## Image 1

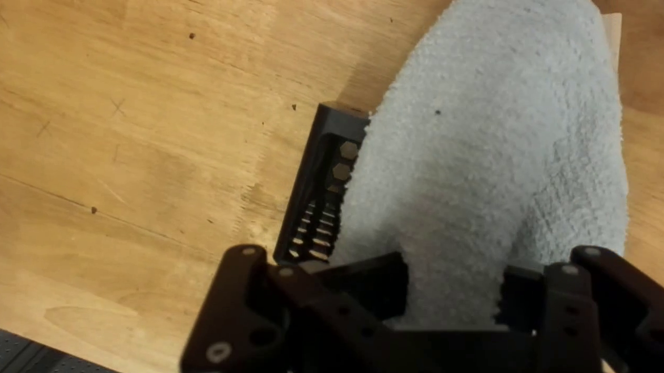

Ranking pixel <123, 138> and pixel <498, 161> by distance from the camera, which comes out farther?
Pixel <123, 138>
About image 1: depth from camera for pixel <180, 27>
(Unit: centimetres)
Approx. 29cm
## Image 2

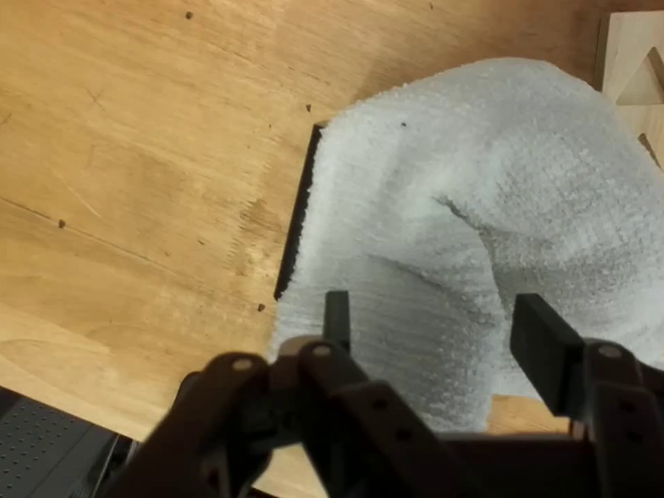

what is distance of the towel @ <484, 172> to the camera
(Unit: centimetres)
Approx. 17cm
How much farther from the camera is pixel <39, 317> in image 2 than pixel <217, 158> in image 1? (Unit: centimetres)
7cm
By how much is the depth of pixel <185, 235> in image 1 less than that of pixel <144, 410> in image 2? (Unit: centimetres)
7cm
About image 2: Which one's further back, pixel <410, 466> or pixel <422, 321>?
Pixel <422, 321>
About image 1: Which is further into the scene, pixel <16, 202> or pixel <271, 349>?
Pixel <16, 202>
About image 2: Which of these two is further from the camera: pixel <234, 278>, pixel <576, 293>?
Pixel <234, 278>
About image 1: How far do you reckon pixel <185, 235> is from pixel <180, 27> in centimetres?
Approx. 17cm
